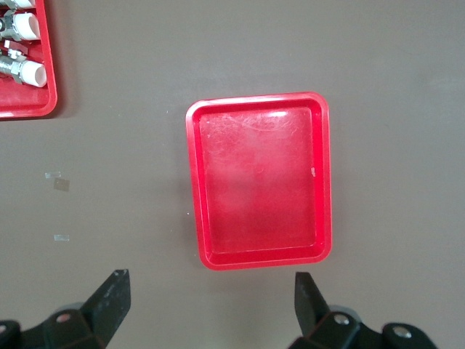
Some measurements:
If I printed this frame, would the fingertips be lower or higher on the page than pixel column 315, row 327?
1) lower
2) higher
2)
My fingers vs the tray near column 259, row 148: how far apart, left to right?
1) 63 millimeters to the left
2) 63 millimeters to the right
2)
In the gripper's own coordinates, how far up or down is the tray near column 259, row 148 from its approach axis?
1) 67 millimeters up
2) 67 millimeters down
1)
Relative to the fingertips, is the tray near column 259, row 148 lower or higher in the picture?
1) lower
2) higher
2)
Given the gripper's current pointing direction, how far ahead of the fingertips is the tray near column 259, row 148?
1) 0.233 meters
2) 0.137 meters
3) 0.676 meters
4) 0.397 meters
4)
